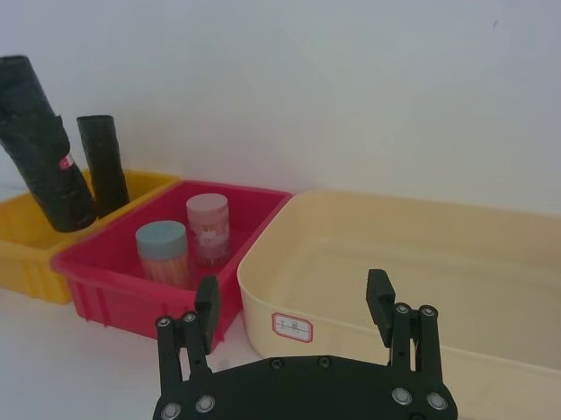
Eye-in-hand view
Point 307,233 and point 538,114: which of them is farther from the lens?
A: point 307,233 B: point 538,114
A
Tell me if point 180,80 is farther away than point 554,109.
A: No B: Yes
B
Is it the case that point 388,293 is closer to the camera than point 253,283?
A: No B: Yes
B
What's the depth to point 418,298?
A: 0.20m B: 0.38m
B
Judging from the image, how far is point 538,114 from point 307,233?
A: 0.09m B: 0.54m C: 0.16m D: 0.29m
D
